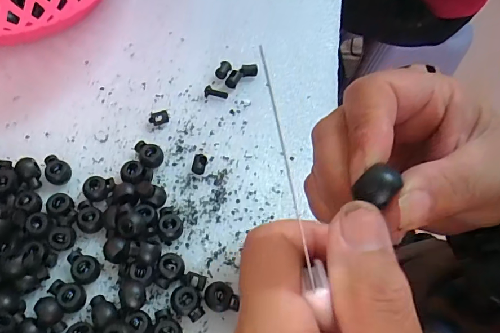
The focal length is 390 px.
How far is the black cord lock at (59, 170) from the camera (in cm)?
27.9
